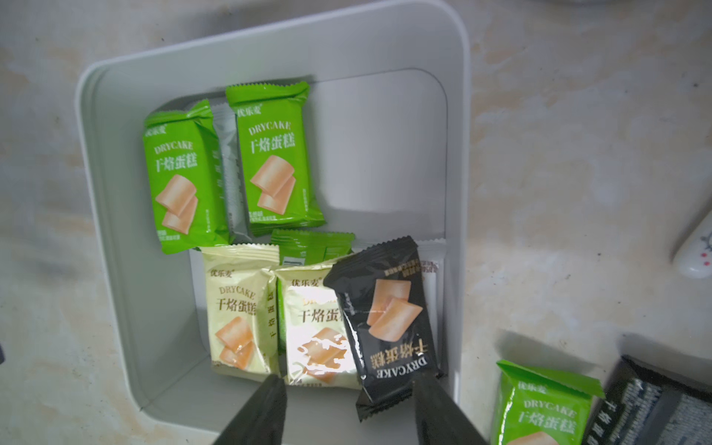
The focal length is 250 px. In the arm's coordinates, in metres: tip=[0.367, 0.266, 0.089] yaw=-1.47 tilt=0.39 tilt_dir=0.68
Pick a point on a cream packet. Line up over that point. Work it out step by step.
Cream packet: at (320, 326)
Going straight down, the gripper lands at: (368, 326)
Gap right in the image ≈ -0.028 m
Gap up in the image ≈ -0.005 m
Image right, in the arm's axes = (cos(yaw), sin(yaw)) = (cos(-1.47), sin(-1.47)) = (0.101, -0.995)
Image up, in the arm's axes = (-sin(yaw), cos(yaw)) = (0.995, 0.101)
Move = gap right × image right + gap up × image up = -0.028 × (0.101, -0.995) + (-0.005) × (0.995, 0.101) = (-0.008, 0.027) m
New position = tip + move = (0.367, 0.266) + (-0.008, 0.027) = (0.359, 0.293) m
Distance to move = √((-0.008)² + 0.027²) = 0.028 m
Lined up to begin with (within 0.02 m)? 0.028 ≥ 0.02, so no
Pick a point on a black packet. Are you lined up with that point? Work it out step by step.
Black packet: at (389, 307)
Going straight down, the gripper lands at: (368, 326)
Gap right in the image ≈ 0.010 m
Gap up in the image ≈ 0.010 m
Image right, in the arm's axes = (cos(yaw), sin(yaw)) = (cos(-1.47), sin(-1.47)) = (0.101, -0.995)
Image up, in the arm's axes = (-sin(yaw), cos(yaw)) = (0.995, 0.101)
Move = gap right × image right + gap up × image up = 0.010 × (0.101, -0.995) + 0.010 × (0.995, 0.101) = (0.011, -0.009) m
New position = tip + move = (0.367, 0.266) + (0.011, -0.009) = (0.378, 0.257) m
Distance to move = √(0.011² + (-0.009)²) = 0.014 m
Lined up (within 0.02 m)? 0.014 < 0.02, so yes
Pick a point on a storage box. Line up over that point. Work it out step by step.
Storage box: at (111, 231)
Going straight down, the gripper lands at: (368, 326)
Gap right in the image ≈ -0.141 m
Gap up in the image ≈ 0.043 m
Image right, in the arm's axes = (cos(yaw), sin(yaw)) = (cos(-1.47), sin(-1.47)) = (0.101, -0.995)
Image up, in the arm's axes = (-sin(yaw), cos(yaw)) = (0.995, 0.101)
Move = gap right × image right + gap up × image up = -0.141 × (0.101, -0.995) + 0.043 × (0.995, 0.101) = (0.029, 0.145) m
New position = tip + move = (0.367, 0.266) + (0.029, 0.145) = (0.396, 0.411) m
Distance to move = √(0.029² + 0.145²) = 0.148 m
Lined up to begin with (within 0.02 m)? 0.148 ≥ 0.02, so no
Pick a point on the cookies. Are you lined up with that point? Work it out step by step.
Cookies: at (269, 154)
Going straight down, the gripper lands at: (368, 326)
Gap right in the image ≈ -0.061 m
Gap up in the image ≈ 0.085 m
Image right, in the arm's axes = (cos(yaw), sin(yaw)) = (cos(-1.47), sin(-1.47)) = (0.101, -0.995)
Image up, in the arm's axes = (-sin(yaw), cos(yaw)) = (0.995, 0.101)
Move = gap right × image right + gap up × image up = -0.061 × (0.101, -0.995) + 0.085 × (0.995, 0.101) = (0.078, 0.069) m
New position = tip + move = (0.367, 0.266) + (0.078, 0.069) = (0.445, 0.335) m
Distance to move = √(0.078² + 0.069²) = 0.104 m
Lined up (within 0.02 m)? 0.104 ≥ 0.02, so no
